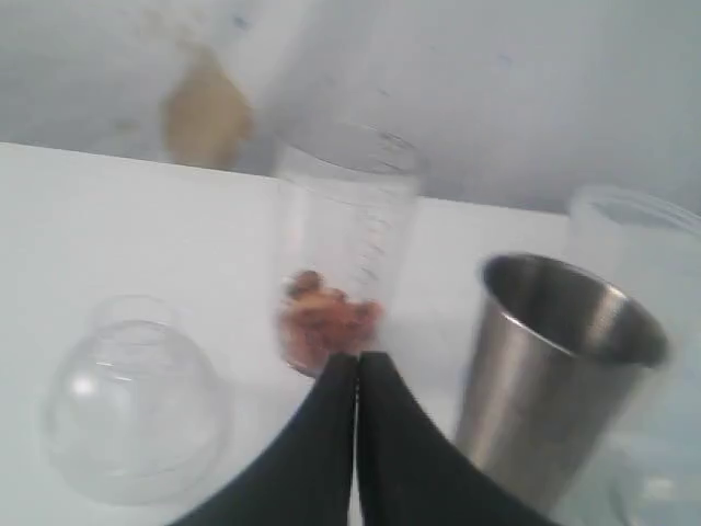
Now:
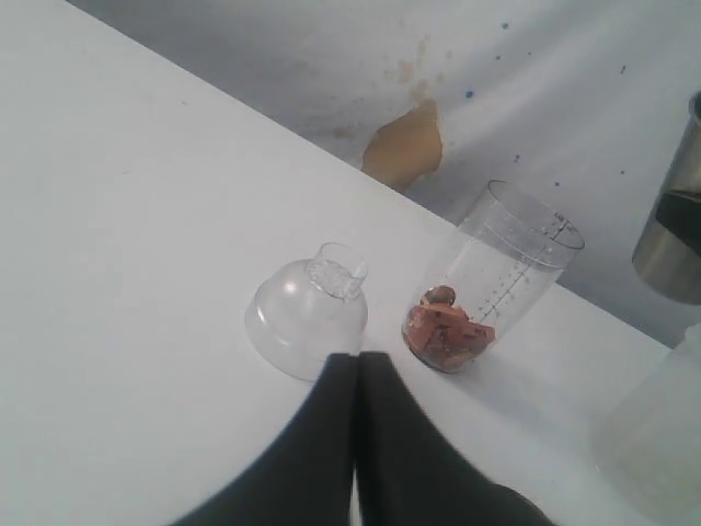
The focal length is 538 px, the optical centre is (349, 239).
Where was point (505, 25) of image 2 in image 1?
out of view
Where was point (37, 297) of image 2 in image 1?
out of view
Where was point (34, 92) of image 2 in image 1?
out of view
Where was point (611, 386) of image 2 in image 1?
hidden
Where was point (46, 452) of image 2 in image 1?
out of view
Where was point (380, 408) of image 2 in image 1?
on the gripper
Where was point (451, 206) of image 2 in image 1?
hidden
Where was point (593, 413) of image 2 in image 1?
hidden
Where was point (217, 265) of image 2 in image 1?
out of view
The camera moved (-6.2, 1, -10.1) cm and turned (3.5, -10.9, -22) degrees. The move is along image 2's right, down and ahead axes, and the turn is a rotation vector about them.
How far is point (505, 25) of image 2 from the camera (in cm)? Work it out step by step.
Same point in image 1: out of view, so can't triangulate
Depth ≈ 76.9 cm
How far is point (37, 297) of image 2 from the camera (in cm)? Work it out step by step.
Same point in image 1: out of view, so can't triangulate
Depth ≈ 33.0 cm
